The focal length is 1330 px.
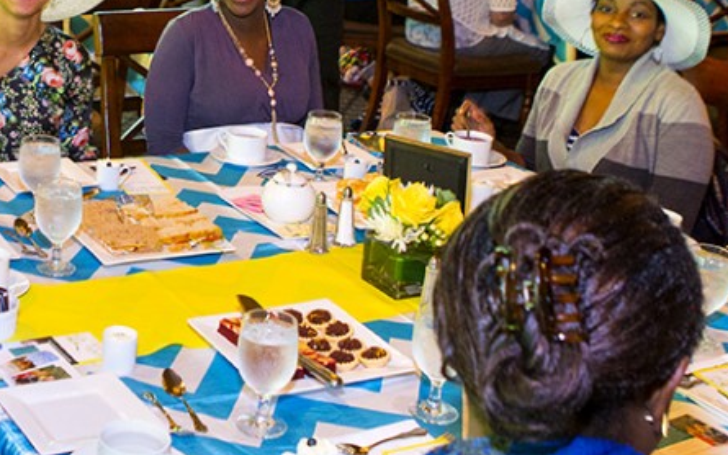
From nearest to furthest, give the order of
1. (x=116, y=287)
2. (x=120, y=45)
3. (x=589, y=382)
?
(x=589, y=382)
(x=116, y=287)
(x=120, y=45)

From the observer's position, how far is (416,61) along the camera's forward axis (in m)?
5.22

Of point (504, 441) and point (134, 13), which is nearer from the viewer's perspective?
point (504, 441)

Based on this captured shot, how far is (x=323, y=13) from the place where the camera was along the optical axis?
4.99 m

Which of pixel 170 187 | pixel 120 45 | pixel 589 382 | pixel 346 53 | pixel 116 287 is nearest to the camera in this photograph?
pixel 589 382

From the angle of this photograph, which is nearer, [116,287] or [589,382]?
[589,382]

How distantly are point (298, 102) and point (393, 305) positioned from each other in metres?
1.31

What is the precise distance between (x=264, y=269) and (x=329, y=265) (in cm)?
11

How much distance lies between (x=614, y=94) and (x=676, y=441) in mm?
1415

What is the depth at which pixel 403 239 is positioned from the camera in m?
2.06

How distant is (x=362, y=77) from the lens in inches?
234

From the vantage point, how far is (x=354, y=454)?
62.6 inches

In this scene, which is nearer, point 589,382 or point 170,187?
point 589,382

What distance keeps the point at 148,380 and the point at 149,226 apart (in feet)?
1.80

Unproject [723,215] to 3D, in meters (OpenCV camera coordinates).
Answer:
(0.77, -0.03, 2.92)

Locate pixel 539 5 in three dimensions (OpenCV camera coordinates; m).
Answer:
(0.71, -0.90, 5.45)

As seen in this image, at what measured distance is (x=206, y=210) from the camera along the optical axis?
243cm

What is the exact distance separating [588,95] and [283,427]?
5.37 feet

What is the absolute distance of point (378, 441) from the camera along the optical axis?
1.63 metres

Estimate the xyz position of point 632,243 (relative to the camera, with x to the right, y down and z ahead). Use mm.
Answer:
(189, 11, 958)

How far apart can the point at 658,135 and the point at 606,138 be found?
0.12m

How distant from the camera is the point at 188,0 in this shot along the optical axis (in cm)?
549

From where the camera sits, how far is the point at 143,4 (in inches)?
167
